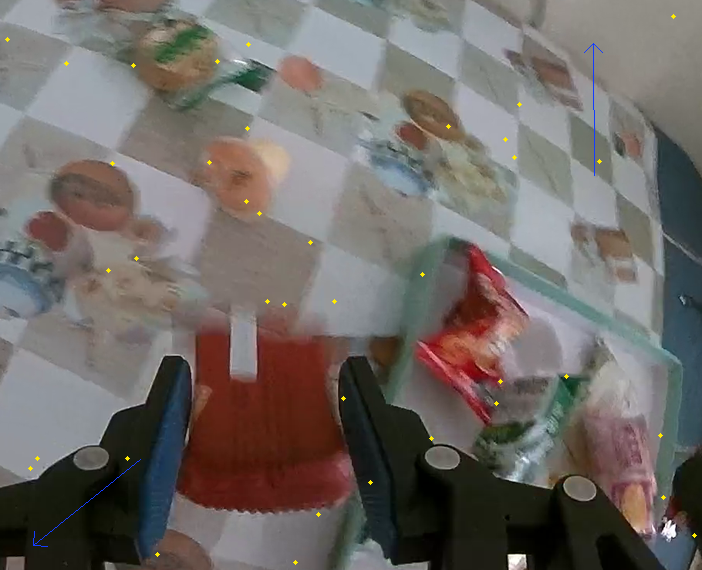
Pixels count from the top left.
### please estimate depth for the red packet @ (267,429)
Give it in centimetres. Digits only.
10.6

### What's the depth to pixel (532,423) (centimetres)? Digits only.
25.1

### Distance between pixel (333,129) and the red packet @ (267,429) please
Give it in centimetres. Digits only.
23.2

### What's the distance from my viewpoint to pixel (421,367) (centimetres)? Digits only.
27.5

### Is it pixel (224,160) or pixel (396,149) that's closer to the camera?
pixel (224,160)

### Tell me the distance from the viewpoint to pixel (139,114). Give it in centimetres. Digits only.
24.5

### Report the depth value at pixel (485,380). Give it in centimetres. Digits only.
25.8

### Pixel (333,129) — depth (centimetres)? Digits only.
29.5

